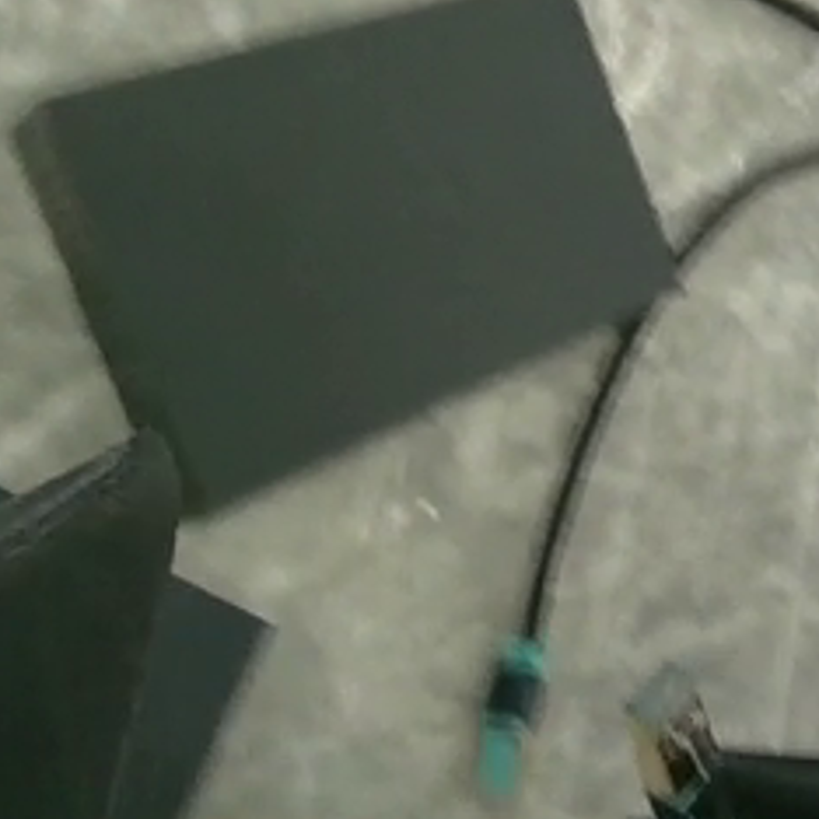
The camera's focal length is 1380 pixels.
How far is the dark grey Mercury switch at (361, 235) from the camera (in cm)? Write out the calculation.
Real size: about 9.6 cm
Endpoints: (284, 41), (429, 405)
Size in pixels = sqrt((429 - 284)^2 + (405 - 41)^2) = 392 px
Distance = focal length * real size / size in pixels = 1380 * 9.6 / 392 = 33.8 cm
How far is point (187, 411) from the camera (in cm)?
30.3
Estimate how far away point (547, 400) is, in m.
0.395
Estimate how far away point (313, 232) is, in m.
0.330
